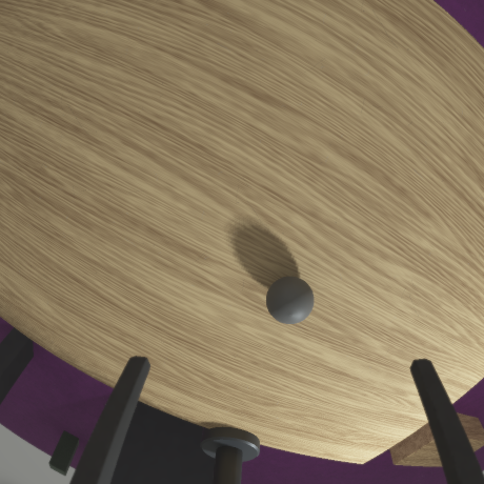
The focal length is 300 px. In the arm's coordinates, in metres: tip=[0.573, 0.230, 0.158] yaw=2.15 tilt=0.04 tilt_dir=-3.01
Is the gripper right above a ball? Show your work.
Ball: pixel (289, 300)
Going straight down, the gripper lands at: (278, 213)
Gap right in the picture ≈ 0.008 m
Gap up in the picture ≈ -0.057 m
Picture right, in the arm's axes = (cos(yaw), sin(yaw)) = (cos(2.15), sin(2.15)) = (-0.547, 0.837)
Picture up, in the arm's axes = (-sin(yaw), cos(yaw)) = (-0.837, -0.547)
Move = gap right × picture right + gap up × picture up = 0.008 × (-0.547, 0.837) + (-0.057) × (-0.837, -0.547) = (0.043, 0.038) m
New position = tip + move = (0.573, 0.230) + (0.043, 0.038) = (0.616, 0.268) m
Length of the move = √(0.043² + 0.038²) = 0.057 m
Lined up (within 0.02 m)? 0.057 ≥ 0.02, so no
